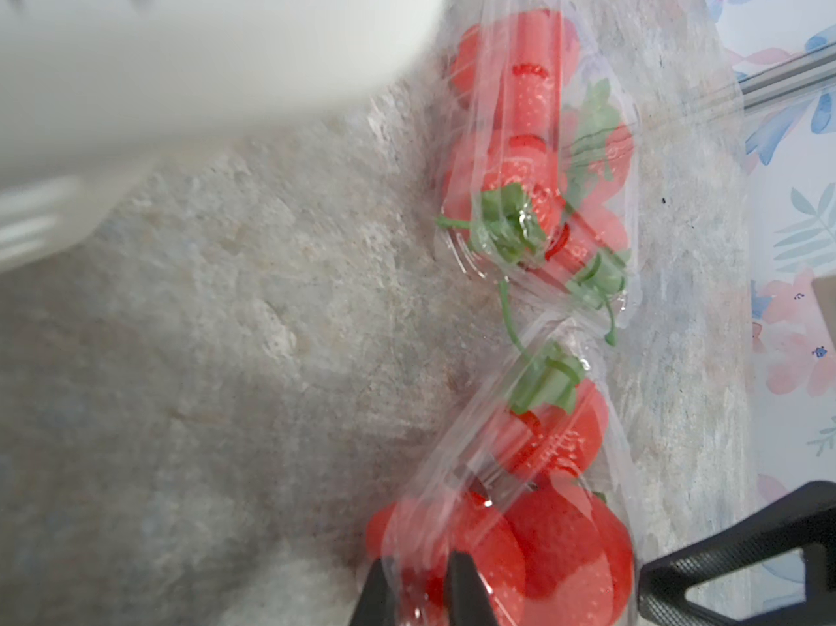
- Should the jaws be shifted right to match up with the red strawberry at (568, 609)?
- yes
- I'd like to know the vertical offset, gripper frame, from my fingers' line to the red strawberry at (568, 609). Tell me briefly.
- Should be 0.7 inches down.
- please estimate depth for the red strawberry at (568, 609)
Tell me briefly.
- Somewhere near 4.2 inches.
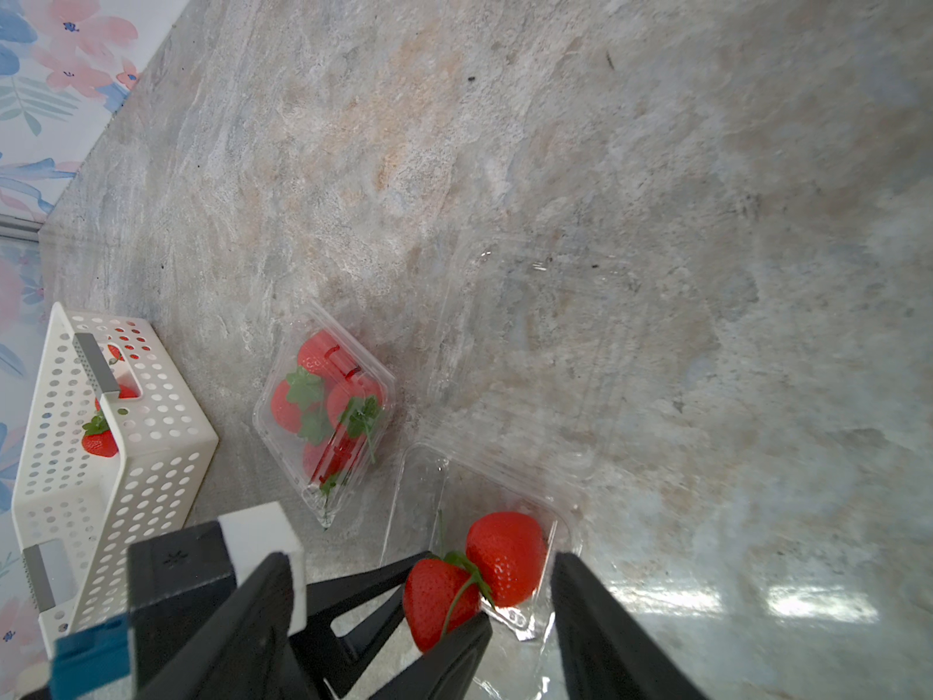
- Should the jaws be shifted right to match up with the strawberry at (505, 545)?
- yes
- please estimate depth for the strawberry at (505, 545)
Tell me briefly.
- Somewhere near 7.5 inches.
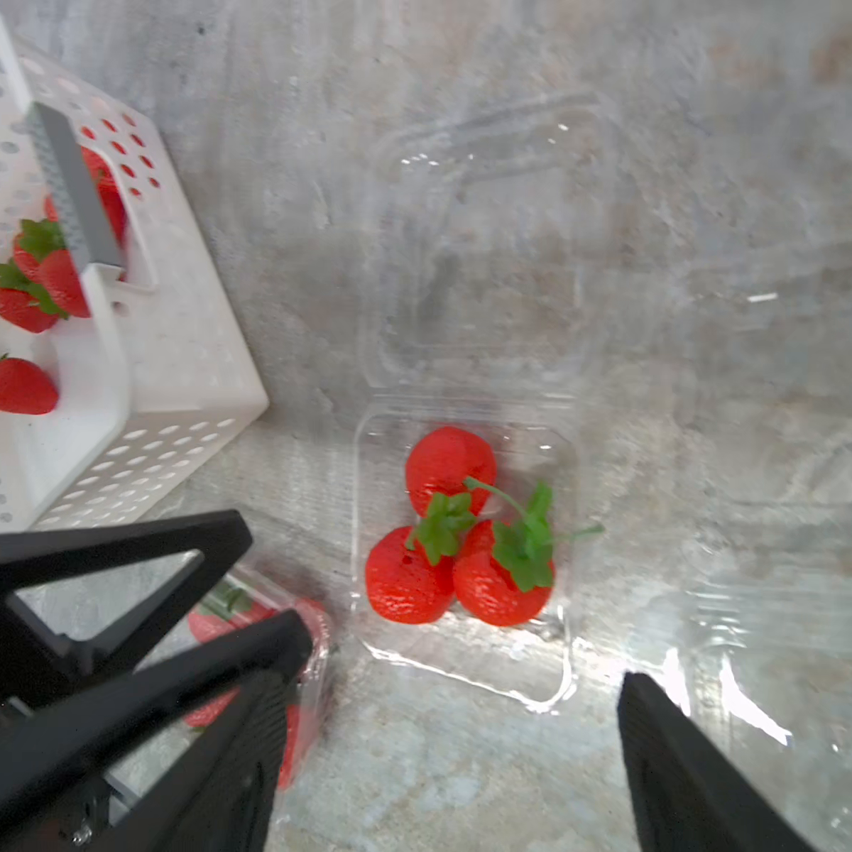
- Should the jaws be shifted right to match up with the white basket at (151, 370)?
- no
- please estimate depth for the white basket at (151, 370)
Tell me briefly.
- Somewhere near 8.2 inches.
